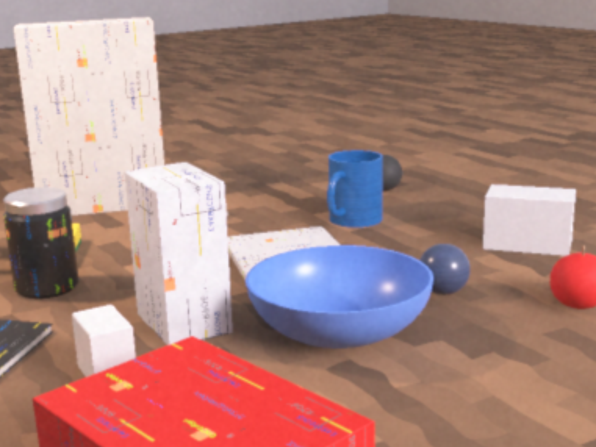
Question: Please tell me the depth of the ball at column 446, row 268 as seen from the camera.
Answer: 0.949m

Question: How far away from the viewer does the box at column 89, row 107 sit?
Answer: 1.272m

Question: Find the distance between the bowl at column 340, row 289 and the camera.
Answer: 0.956m

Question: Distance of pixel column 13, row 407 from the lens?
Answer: 0.761m

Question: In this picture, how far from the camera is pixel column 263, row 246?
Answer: 1.125m

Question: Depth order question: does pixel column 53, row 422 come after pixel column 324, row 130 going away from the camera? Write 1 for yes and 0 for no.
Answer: 0

